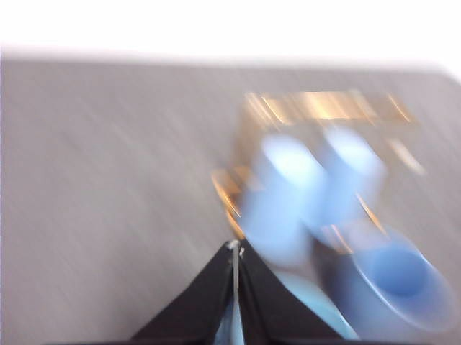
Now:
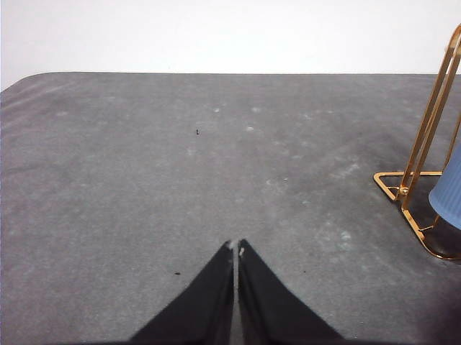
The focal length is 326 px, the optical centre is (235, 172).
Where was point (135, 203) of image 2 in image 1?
[15, 232]
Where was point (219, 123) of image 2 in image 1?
[92, 131]
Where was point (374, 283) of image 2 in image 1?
hidden
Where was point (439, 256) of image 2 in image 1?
hidden
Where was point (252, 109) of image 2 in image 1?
[125, 111]
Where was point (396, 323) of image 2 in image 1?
hidden
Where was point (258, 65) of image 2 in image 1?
[133, 50]
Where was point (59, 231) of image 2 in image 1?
out of view
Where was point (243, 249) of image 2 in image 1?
on the gripper
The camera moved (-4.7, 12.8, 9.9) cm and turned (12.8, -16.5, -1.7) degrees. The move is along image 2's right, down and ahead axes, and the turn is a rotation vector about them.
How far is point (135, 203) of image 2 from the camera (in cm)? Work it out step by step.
In image 1: (15, 232)
Lens distortion: small
With the camera's turn undone = (15, 232) rotated by (-12.8, 16.5, 1.7) degrees = (121, 293)
Shift in y = 293 − 203 = 90 px
Pixels from centre = 293 − 172 = 121 px
Depth = (focal length × move down − pixels from centre × move ahead) ÷ shift = (326 × 12.8 − 121 × 9.9) ÷ 90 = (4172.8 − 1197.9) ÷ 90 = 2974.9 ÷ 90 = 33.1 cm
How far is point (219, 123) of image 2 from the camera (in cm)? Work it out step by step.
In image 1: (92, 131)
Lens distortion: small
With the camera's turn undone = (92, 131) rotated by (-12.8, 16.5, 1.7) degrees = (195, 202)
Shift in y = 202 − 123 = 79 px
Pixels from centre = 202 − 172 = 30 px
Depth = (focal length × move down − pixels from centre × move ahead) ÷ shift = (326 × 12.8 − 30 × 9.9) ÷ 79 = (4172.8 − 297) ÷ 79 = 3875.8 ÷ 79 = 49.1 cm
